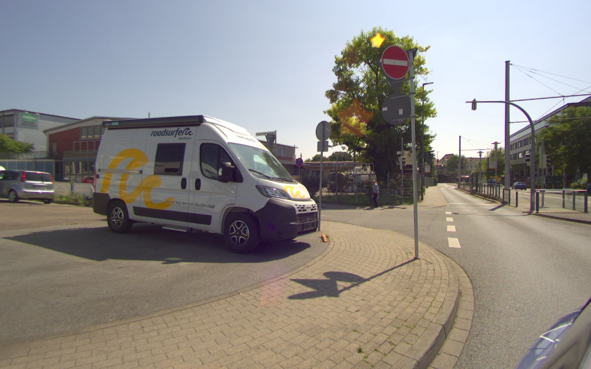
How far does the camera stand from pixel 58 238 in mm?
6566

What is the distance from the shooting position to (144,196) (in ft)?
23.0

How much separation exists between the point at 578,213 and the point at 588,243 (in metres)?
8.33

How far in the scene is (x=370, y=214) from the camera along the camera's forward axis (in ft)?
50.4

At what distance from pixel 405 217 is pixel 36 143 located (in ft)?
197

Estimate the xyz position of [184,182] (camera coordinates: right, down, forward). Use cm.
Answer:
(-228, -4, 659)

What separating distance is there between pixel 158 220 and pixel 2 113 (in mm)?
61722

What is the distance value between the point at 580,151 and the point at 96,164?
55.4 m

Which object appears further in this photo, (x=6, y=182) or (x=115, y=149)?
(x=6, y=182)

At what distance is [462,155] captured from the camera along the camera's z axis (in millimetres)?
63977

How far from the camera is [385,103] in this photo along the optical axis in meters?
6.34

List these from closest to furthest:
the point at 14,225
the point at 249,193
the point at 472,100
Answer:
the point at 249,193, the point at 14,225, the point at 472,100

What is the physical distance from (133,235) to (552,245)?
9813 mm

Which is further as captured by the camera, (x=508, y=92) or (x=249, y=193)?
(x=508, y=92)

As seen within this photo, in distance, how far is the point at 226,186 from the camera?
608 cm

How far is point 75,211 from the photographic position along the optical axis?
12.2 meters

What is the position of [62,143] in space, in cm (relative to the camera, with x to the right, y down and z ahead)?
(-3196, -536, 4380)

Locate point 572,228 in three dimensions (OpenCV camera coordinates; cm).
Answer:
(921, 141, 1096)

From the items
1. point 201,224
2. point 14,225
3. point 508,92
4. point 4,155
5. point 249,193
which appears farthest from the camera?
point 4,155

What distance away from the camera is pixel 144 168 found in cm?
706

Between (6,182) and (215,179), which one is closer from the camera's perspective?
(215,179)

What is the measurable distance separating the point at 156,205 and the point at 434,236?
7334 mm

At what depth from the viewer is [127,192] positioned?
286 inches
